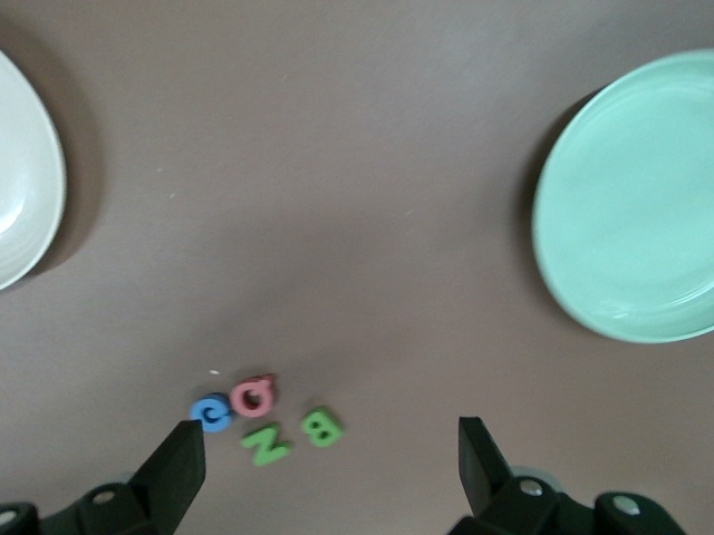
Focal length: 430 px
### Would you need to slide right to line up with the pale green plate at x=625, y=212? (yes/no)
Yes.

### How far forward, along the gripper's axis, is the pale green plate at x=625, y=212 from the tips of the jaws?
Only counting the approach direction, the pale green plate at x=625, y=212 is forward of the fingertip plane by 0.159m.

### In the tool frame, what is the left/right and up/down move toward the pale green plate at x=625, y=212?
The alignment correction needed for the pale green plate at x=625, y=212 in the gripper's own frame is 0.207m right and 0.084m up.

